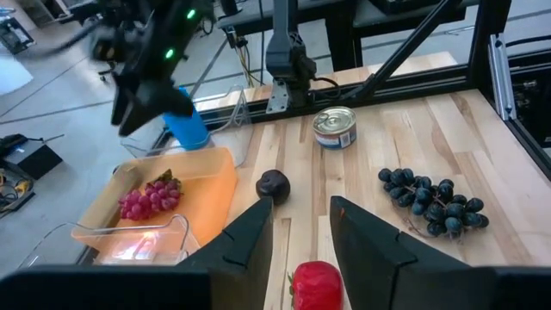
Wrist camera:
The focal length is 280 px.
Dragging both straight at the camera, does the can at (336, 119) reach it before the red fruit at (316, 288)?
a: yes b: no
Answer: b
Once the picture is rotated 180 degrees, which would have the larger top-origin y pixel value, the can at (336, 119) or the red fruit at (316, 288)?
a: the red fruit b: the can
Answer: b
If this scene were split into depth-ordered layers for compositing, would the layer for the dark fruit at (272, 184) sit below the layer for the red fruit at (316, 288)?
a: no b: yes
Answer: b
